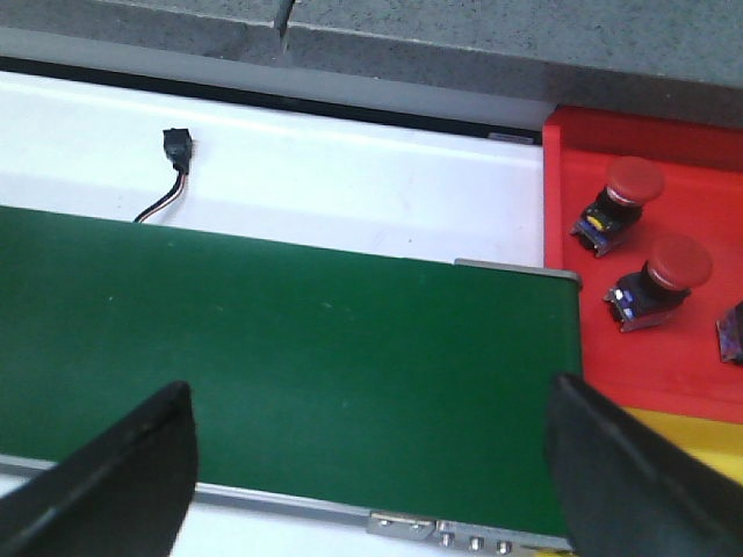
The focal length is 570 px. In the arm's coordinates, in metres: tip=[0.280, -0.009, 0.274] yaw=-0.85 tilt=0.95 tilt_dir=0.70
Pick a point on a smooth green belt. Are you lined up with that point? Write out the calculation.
Smooth green belt: at (291, 361)
Spot straight below the gripper: (374, 552)
Gap right in the picture ≈ -0.045 m
Gap up in the picture ≈ 0.096 m
Picture right, in the arm's axes = (cos(yaw), sin(yaw)) = (cos(-0.85), sin(-0.85)) = (0.660, -0.751)
Picture up, in the arm's axes = (-sin(yaw), cos(yaw)) = (0.751, 0.660)
Move = gap right × picture right + gap up × picture up = -0.045 × (0.660, -0.751) + 0.096 × (0.751, 0.660) = (0.042, 0.097) m
New position = tip + move = (0.280, -0.009) + (0.042, 0.097) = (0.322, 0.088) m
Distance to move = √(0.042² + 0.097²) = 0.106 m
Lined up (within 0.02 m)? 0.106 ≥ 0.02, so no
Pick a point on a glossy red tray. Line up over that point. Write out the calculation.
Glossy red tray: at (627, 369)
Spot straight below the gripper: (374, 552)
Gap right in the picture ≈ 0.174 m
Gap up in the picture ≈ 0.118 m
Picture right, in the arm's axes = (cos(yaw), sin(yaw)) = (cos(-0.85), sin(-0.85)) = (0.660, -0.751)
Picture up, in the arm's axes = (-sin(yaw), cos(yaw)) = (0.751, 0.660)
Move = gap right × picture right + gap up × picture up = 0.174 × (0.660, -0.751) + 0.118 × (0.751, 0.660) = (0.203, -0.053) m
New position = tip + move = (0.280, -0.009) + (0.203, -0.053) = (0.483, -0.062) m
Distance to move = √(0.203² + (-0.053)²) = 0.210 m
Lined up already (within 0.02 m)? 0.210 ≥ 0.02, so no
